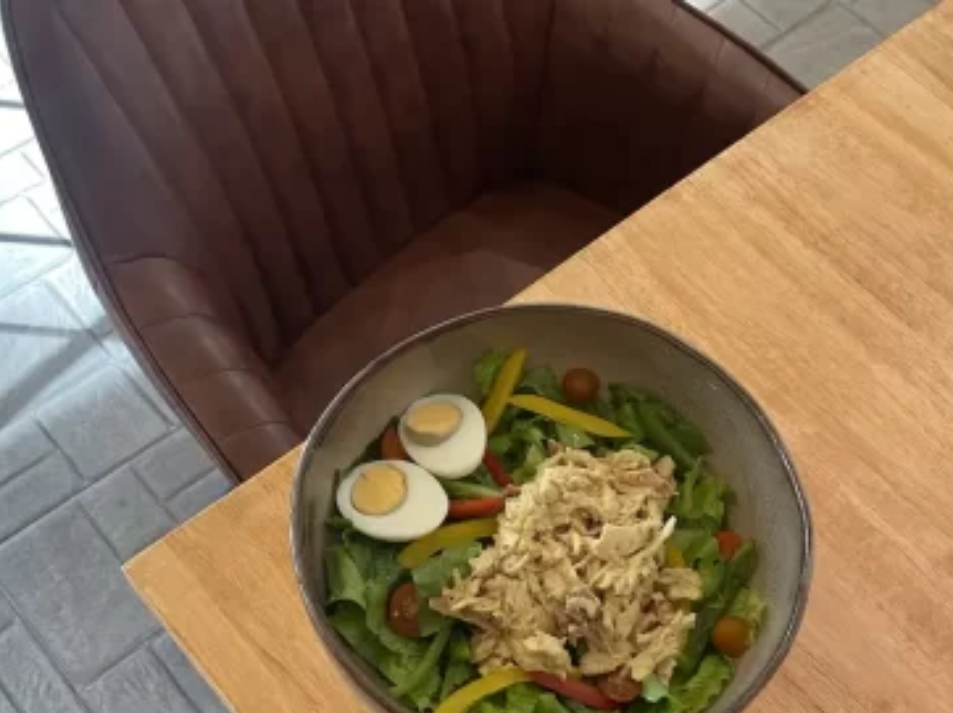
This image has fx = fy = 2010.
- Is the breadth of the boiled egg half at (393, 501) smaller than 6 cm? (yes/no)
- yes
